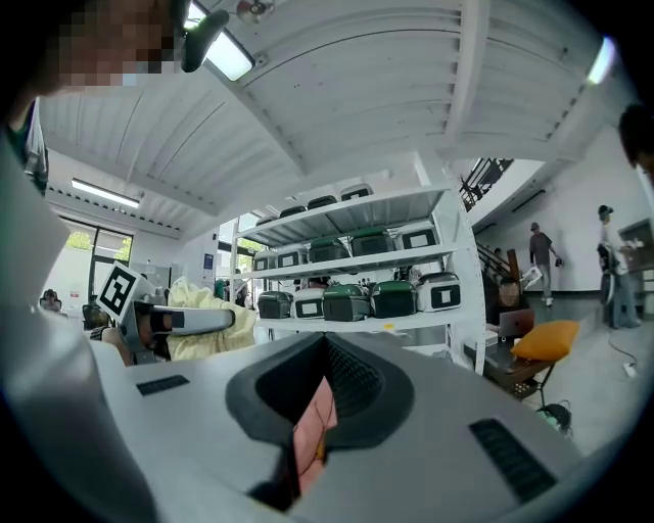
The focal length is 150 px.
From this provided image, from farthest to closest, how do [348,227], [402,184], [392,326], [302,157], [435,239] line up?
[402,184] > [302,157] > [348,227] > [435,239] > [392,326]

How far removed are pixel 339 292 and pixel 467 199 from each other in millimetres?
5724

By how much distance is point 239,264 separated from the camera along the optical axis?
4874mm

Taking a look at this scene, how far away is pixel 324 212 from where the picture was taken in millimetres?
1130

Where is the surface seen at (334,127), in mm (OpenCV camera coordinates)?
(75, -1426, 1360)

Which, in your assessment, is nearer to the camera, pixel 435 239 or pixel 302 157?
pixel 435 239

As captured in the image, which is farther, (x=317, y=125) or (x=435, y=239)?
(x=317, y=125)

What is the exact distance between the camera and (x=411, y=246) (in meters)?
1.041

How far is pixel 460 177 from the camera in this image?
3911 millimetres

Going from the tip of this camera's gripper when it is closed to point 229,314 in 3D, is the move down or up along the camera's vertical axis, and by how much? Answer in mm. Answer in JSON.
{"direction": "down", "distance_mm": 22}

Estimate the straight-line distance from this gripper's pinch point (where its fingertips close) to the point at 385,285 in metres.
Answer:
0.999

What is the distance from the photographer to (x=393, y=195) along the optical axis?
3.134 ft

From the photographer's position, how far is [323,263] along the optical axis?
105.7 centimetres

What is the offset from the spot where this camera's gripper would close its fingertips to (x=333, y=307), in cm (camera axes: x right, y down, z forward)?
(5.0, 29.2, 97.3)

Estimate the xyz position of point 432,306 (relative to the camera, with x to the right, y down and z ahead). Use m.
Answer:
(0.694, 0.311, 0.885)

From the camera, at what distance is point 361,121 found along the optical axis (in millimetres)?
1285

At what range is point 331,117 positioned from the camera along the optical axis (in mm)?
1248

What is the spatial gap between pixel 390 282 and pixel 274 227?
1054 millimetres

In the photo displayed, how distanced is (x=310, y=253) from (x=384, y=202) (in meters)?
0.729

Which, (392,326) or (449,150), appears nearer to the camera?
(392,326)

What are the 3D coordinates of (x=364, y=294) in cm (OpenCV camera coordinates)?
(26.5, 25.2, 108.6)

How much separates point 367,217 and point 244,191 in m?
2.099

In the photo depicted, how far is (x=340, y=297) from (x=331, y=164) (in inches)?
64.75

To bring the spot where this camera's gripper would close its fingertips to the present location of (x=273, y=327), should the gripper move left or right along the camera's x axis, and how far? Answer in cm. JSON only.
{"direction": "left", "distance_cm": 42.1}

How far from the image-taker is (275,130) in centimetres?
128.0

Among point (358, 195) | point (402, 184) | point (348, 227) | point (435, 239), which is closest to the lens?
point (435, 239)

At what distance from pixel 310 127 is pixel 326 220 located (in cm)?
107.3
